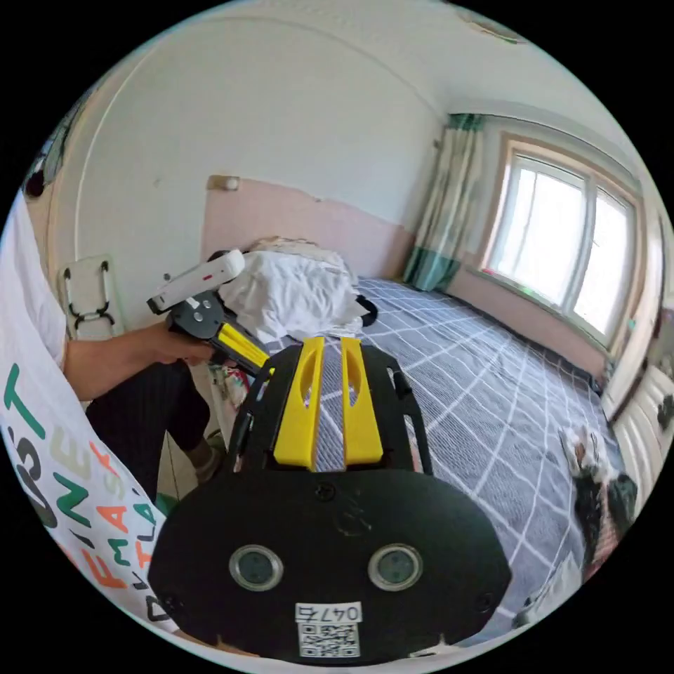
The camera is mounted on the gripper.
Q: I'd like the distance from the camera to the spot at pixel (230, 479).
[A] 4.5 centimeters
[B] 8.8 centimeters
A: [A]
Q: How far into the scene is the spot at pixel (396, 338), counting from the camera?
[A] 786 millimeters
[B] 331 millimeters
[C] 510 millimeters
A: [A]
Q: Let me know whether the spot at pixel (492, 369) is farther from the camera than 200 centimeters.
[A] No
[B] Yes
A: [A]
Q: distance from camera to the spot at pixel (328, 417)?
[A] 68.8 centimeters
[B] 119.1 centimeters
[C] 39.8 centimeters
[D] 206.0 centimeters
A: [C]
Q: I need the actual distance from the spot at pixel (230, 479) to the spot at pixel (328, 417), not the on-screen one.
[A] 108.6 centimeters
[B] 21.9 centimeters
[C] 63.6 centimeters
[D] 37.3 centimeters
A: [D]
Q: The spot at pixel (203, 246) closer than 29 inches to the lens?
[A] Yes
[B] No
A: [B]
